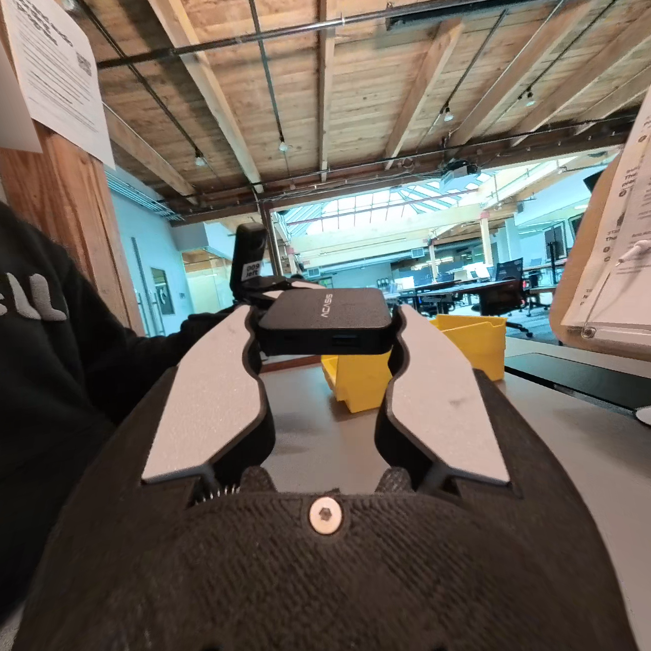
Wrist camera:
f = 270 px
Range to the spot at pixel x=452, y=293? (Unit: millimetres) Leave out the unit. 3257
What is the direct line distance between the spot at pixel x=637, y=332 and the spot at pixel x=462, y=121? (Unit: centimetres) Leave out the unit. 582.9
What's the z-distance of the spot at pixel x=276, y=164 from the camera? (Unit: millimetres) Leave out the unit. 4748
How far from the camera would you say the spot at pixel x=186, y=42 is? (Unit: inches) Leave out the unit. 87.7
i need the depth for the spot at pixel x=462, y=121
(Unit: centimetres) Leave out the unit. 452.2
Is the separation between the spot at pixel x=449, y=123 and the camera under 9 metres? Yes
